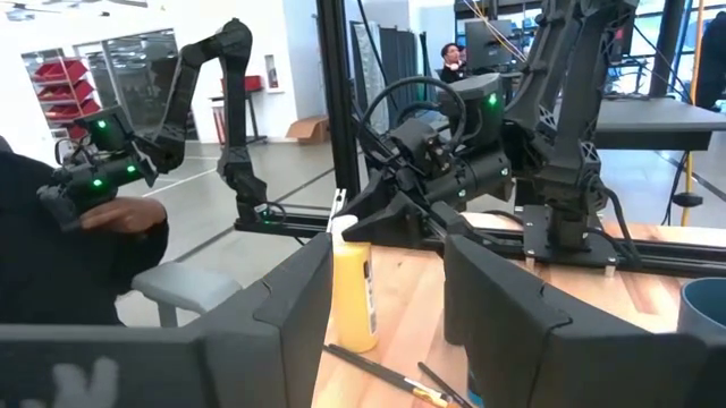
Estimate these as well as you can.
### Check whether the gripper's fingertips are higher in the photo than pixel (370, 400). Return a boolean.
true

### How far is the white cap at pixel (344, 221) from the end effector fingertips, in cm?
28.3 cm

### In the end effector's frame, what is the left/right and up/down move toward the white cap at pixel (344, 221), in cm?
2.8 cm left; 9.7 cm down

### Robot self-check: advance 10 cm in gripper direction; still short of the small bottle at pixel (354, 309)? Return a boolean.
true

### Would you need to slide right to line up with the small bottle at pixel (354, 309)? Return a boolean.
false

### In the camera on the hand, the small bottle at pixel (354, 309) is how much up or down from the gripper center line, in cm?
20.2 cm down

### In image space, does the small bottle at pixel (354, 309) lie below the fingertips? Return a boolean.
true

